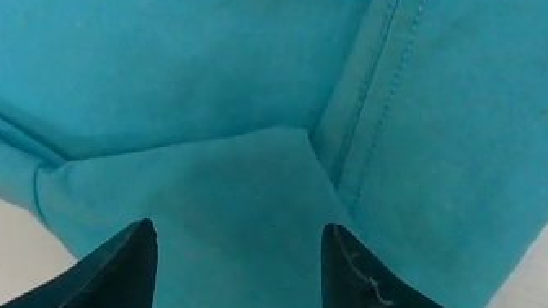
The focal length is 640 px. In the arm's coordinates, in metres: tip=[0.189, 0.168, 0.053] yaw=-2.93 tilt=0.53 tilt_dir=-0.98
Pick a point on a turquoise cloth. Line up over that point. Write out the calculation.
Turquoise cloth: at (242, 8)
Spot straight below the gripper: (263, 188)
Offset right in the image: about -0.008 m
Offset up in the image: about 0.047 m
Image right, in the arm's axes = (cos(yaw), sin(yaw)) = (cos(-2.93), sin(-2.93)) = (-0.978, -0.210)
Image up, in the arm's axes = (-sin(yaw), cos(yaw)) = (0.210, -0.978)
Move = offset right * image right + offset up * image up = -0.008 * (-0.978, -0.210) + 0.047 * (0.210, -0.978) = (0.018, -0.044) m
New position = tip + move = (0.189, 0.168) + (0.018, -0.044) = (0.207, 0.124) m
Length of the move = sqrt(0.018^2 + (-0.044)^2) = 0.048 m
Lined up before the move (within 0.02 m)? 0.048 >= 0.02, so no
